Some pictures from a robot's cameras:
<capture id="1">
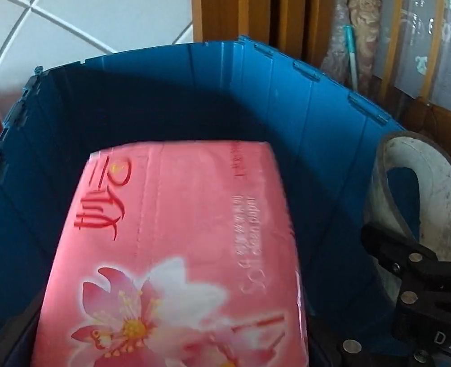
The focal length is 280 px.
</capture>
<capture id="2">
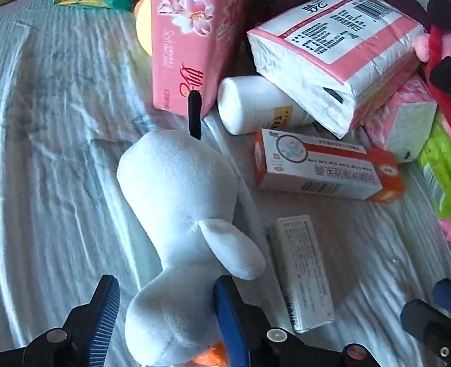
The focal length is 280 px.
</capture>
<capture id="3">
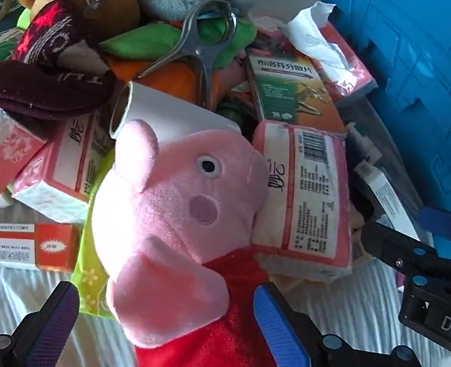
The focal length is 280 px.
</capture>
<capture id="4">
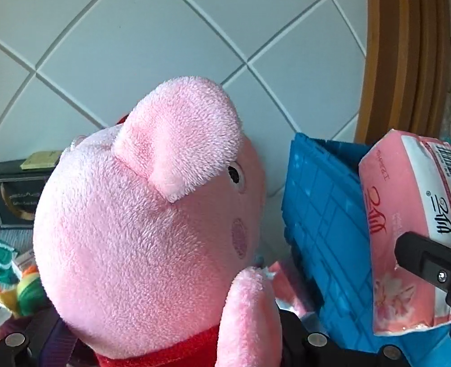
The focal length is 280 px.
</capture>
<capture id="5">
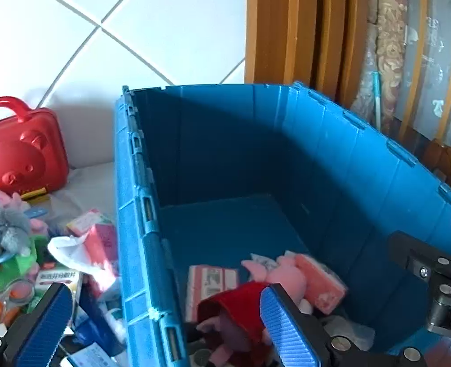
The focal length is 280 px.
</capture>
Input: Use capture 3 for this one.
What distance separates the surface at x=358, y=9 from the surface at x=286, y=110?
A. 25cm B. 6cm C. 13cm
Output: A
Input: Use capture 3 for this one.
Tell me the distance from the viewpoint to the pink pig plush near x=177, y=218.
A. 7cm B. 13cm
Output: B
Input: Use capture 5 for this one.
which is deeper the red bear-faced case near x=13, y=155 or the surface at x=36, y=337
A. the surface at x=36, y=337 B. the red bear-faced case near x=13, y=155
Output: B
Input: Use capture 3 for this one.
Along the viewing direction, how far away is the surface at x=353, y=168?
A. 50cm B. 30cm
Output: B
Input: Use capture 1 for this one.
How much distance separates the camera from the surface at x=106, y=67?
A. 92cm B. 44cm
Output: B
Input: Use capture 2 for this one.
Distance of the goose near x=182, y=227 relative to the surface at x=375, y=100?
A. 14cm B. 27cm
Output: A
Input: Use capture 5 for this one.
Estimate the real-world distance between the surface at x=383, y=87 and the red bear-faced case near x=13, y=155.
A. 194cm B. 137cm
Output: B
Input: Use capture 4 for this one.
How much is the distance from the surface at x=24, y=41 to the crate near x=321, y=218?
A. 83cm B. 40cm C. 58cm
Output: A
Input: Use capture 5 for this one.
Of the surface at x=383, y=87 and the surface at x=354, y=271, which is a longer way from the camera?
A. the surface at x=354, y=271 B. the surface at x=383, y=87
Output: B
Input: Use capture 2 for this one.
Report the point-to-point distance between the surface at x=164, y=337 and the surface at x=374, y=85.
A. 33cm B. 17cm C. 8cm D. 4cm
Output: B
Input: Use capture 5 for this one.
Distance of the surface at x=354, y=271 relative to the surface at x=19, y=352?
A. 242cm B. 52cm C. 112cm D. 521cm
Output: B
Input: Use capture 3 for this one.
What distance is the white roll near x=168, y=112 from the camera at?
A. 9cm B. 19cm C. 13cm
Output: B
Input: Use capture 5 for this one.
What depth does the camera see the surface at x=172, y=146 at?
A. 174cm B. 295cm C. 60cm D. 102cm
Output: C
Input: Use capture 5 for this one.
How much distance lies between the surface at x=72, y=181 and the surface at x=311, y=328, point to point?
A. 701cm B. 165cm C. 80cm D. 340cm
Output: C
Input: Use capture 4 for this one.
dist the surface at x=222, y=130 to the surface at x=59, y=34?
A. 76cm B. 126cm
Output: A
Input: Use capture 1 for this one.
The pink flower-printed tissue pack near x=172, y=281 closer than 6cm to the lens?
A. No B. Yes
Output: A
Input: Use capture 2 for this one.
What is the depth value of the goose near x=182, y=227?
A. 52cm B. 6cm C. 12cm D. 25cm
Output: C
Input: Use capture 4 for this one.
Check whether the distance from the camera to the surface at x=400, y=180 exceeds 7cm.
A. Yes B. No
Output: A
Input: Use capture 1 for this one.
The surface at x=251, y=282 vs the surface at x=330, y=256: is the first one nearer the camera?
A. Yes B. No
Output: A
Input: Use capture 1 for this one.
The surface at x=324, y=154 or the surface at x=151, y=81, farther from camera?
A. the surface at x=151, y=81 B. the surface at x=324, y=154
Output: A
